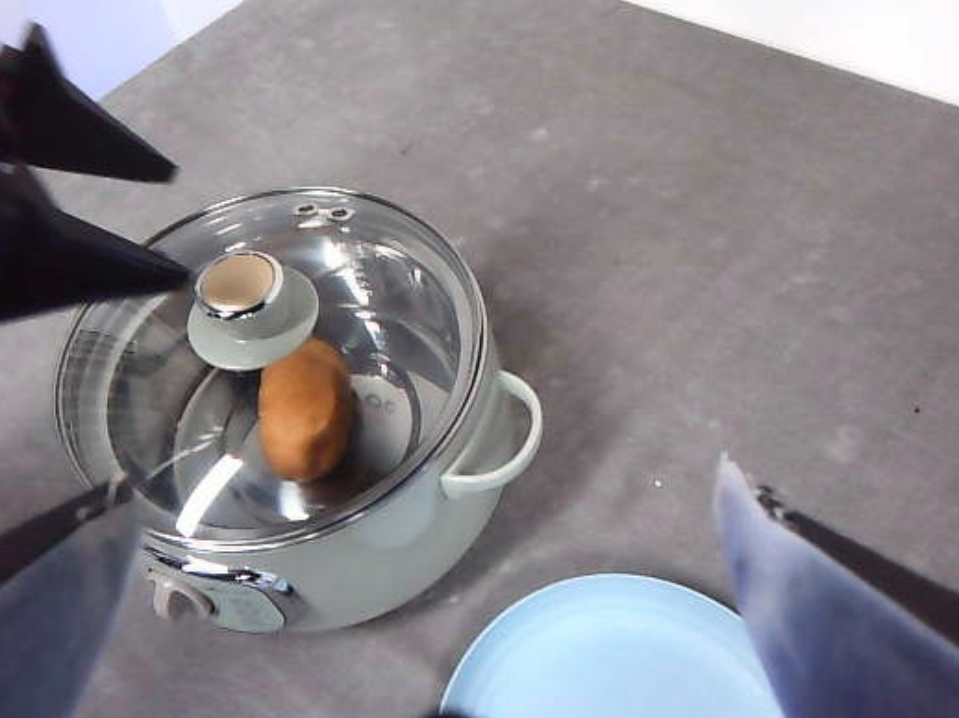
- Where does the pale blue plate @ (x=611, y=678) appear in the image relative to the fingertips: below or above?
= below
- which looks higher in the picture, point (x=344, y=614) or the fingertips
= the fingertips
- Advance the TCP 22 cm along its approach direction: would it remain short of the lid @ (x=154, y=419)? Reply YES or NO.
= YES
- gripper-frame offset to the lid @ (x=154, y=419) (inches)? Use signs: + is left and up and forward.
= (6.9, -6.5, 14.4)
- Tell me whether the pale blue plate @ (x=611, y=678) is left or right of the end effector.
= right
